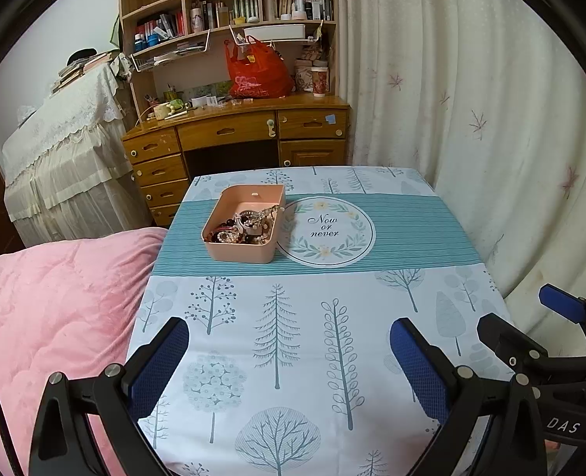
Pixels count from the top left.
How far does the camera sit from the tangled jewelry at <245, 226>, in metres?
Approx. 0.423 m
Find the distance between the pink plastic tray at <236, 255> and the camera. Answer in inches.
Approx. 15.6 in
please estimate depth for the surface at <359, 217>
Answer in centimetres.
Approx. 48.4 cm
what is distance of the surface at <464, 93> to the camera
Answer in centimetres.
Approx. 34.5 cm
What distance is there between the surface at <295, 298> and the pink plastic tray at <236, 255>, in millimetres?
Approx. 124 mm
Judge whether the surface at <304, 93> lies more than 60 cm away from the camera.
Yes
